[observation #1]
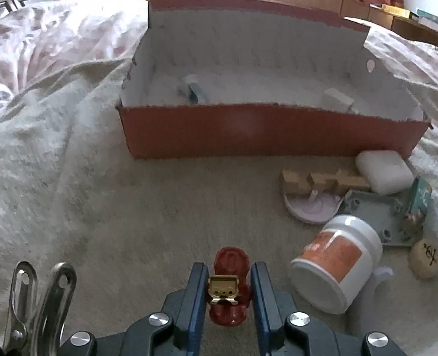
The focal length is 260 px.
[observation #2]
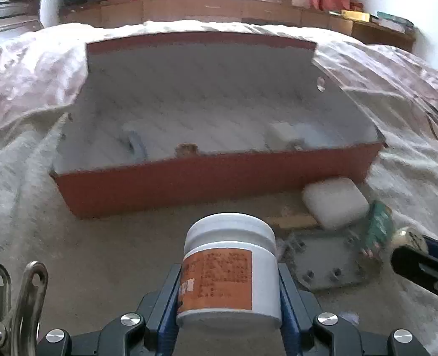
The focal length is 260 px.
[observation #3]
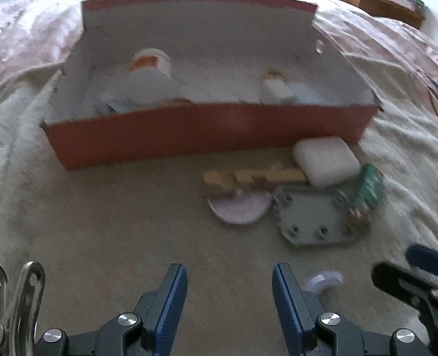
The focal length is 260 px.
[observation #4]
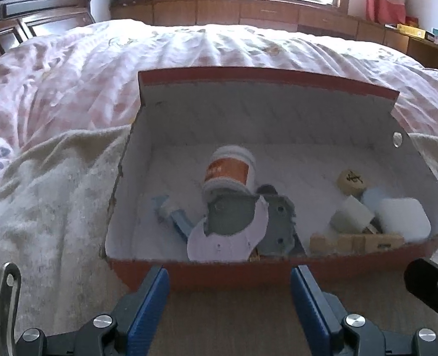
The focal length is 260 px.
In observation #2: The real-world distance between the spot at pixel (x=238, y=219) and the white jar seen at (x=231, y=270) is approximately 21 mm.
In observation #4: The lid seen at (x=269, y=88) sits 238 mm from the camera.
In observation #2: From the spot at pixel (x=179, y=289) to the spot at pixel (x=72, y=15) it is 2602 mm.
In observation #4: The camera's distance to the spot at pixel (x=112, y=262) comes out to 138 mm.
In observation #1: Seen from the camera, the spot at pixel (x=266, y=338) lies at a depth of 68 mm.
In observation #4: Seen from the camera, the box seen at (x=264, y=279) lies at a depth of 157 mm.
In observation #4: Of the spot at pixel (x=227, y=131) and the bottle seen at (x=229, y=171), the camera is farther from the spot at pixel (x=227, y=131).
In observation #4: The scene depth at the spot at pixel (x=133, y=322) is 72 mm.
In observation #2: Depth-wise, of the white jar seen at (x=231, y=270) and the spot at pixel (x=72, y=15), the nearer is the white jar seen at (x=231, y=270).
